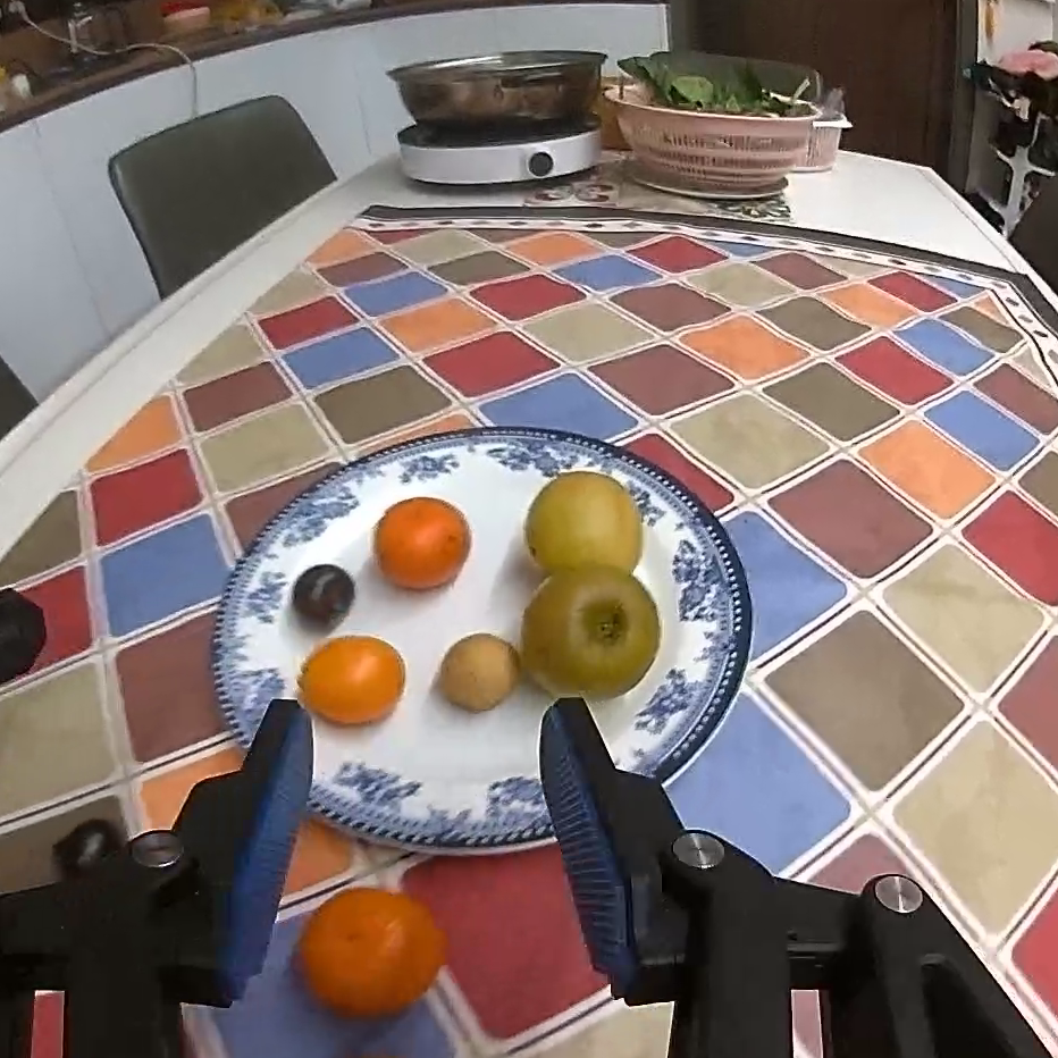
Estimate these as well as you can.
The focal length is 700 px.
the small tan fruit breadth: 2.9 cm
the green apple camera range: 22.0 cm
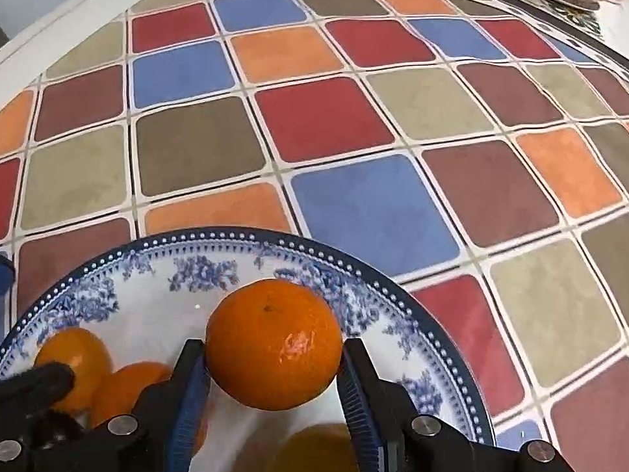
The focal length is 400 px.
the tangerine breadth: 3.8 cm
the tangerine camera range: 9.9 cm
